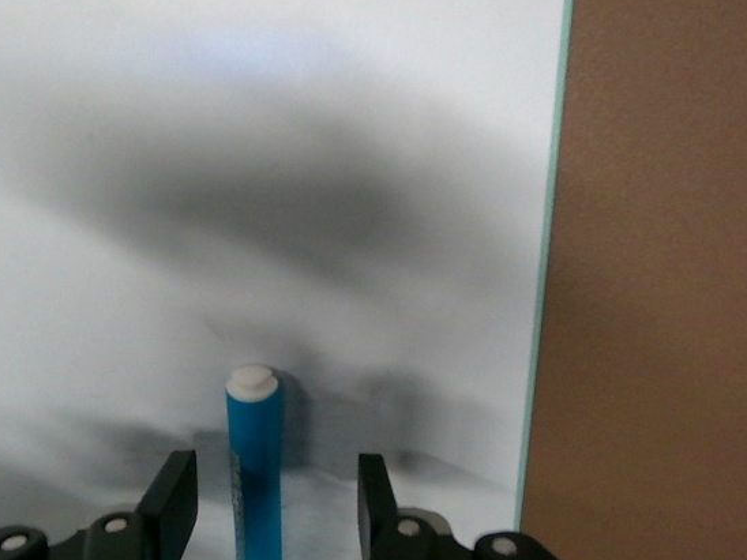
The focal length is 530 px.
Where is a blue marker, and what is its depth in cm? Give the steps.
Pixel: (254, 397)
Opposite edges: (232, 490), (280, 490)
Size in pixels = 280 − 232 = 48 px
True size ≈ 1.5 cm
Distance from the camera = focal length × true size / size in pixels = 530 × 1.5 / 48 = 16.6 cm
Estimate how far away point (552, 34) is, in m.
0.134
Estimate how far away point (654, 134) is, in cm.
14.3
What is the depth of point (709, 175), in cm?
14.6
